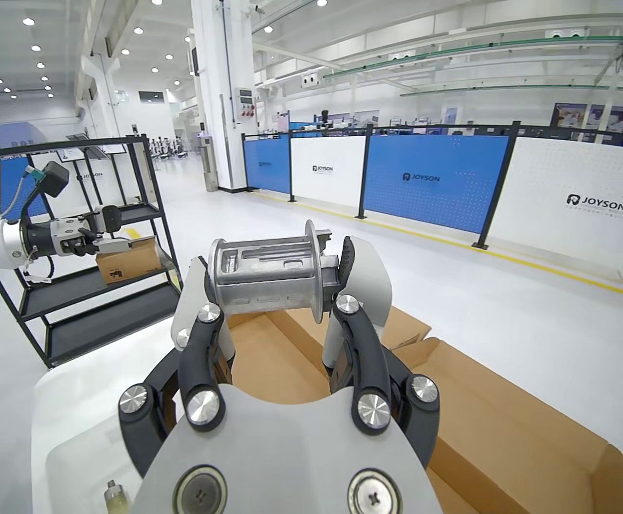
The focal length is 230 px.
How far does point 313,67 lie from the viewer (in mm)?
5034

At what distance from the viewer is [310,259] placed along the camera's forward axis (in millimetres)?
112

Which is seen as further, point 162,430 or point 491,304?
point 491,304

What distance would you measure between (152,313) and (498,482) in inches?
62.09

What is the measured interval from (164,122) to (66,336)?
525.2 centimetres

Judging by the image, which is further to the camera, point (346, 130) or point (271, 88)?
point (271, 88)

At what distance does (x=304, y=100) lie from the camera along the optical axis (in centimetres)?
541.0

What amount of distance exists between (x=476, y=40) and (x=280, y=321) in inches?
215.25

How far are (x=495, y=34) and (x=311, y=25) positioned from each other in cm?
332.7

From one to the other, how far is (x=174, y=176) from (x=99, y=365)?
4.83 m

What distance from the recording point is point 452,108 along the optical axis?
394.1 cm

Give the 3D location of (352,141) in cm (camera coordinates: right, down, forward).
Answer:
(77.8, -151.9, 327.9)

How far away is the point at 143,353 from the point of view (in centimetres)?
50.0

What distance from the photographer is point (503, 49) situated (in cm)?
323.2

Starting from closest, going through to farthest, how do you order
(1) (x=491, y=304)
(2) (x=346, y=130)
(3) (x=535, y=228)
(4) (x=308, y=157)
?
(1) (x=491, y=304) < (3) (x=535, y=228) < (2) (x=346, y=130) < (4) (x=308, y=157)

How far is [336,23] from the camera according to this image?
4.25m

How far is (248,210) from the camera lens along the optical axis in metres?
3.60

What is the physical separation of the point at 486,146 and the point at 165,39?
605.4cm

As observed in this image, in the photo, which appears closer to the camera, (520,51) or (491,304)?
(491,304)

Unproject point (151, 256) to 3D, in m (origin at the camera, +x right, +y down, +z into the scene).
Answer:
(-0.776, 0.048, 1.238)

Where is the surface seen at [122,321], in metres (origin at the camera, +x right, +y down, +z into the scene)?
(-0.989, 0.420, 1.302)

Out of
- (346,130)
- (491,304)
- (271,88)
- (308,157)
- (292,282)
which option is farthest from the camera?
(271,88)

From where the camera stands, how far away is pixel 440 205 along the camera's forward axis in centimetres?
271.6
